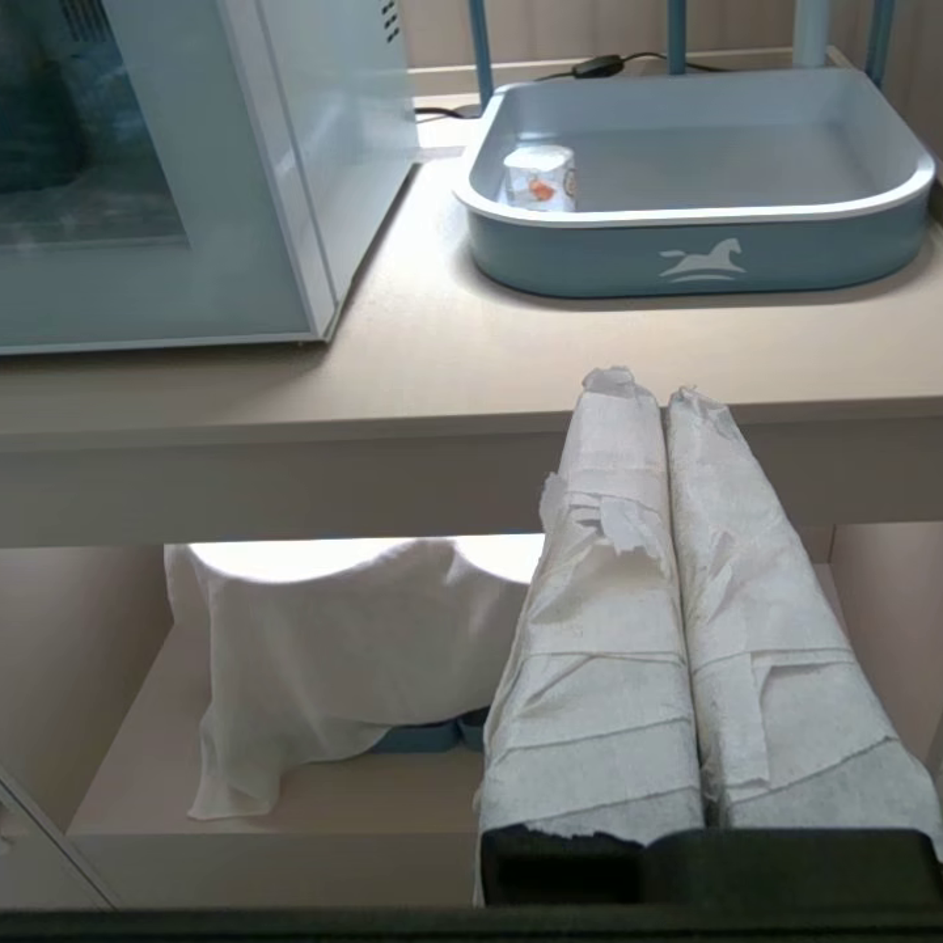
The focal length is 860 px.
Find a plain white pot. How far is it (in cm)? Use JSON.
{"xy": [540, 176], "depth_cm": 61.2}
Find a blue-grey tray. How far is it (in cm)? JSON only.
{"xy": [702, 249], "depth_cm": 56.3}
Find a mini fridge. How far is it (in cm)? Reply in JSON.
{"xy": [39, 178], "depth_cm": 48.1}
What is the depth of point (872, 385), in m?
0.491
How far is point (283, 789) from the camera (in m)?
0.859
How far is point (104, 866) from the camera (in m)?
0.880
